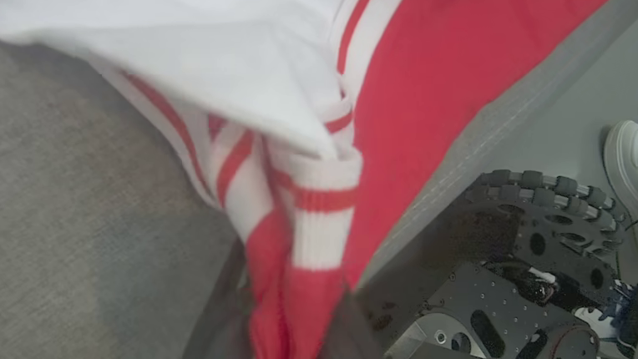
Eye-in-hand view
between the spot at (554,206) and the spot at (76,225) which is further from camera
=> the spot at (554,206)
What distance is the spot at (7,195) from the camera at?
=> around 10.4 cm
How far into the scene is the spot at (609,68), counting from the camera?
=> around 80.8 cm
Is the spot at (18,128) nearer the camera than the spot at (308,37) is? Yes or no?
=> yes
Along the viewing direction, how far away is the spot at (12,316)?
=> around 10.2 cm
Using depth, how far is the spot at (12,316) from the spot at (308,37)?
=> around 11.8 cm
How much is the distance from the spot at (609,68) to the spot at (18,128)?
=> around 96.3 cm
